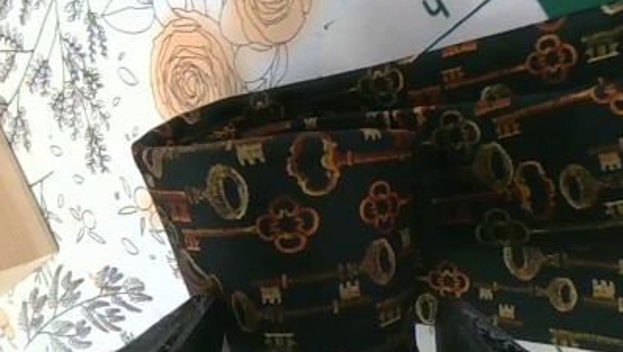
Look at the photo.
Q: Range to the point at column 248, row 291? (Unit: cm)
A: 12.9cm
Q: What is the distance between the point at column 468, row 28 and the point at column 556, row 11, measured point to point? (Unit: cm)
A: 2.0cm
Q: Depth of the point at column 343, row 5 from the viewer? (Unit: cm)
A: 17.1cm
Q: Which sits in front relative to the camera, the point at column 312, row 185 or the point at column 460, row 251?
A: the point at column 312, row 185
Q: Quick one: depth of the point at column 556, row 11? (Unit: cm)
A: 13.8cm
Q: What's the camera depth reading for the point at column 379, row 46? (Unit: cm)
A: 16.6cm
